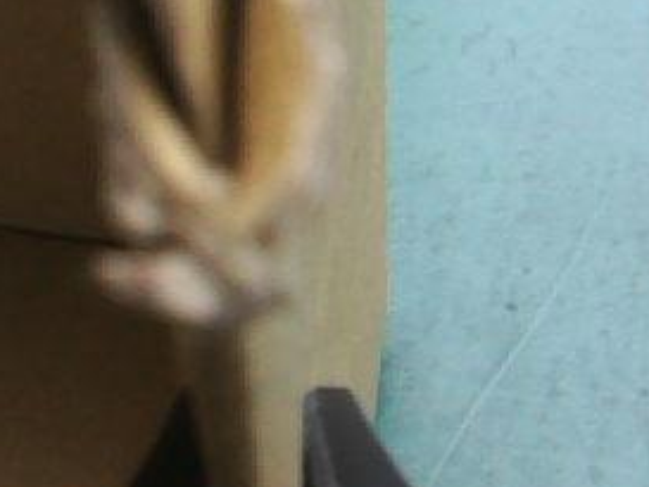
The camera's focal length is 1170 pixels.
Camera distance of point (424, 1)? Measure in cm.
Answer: The camera is 30.2 cm from point (424, 1).
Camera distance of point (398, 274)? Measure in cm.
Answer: The camera is 26.1 cm from point (398, 274).
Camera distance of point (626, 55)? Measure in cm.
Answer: The camera is 29.0 cm from point (626, 55).
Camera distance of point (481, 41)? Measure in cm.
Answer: The camera is 29.4 cm from point (481, 41).
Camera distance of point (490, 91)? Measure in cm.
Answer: The camera is 28.6 cm from point (490, 91).
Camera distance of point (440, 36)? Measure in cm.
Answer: The camera is 29.5 cm from point (440, 36).
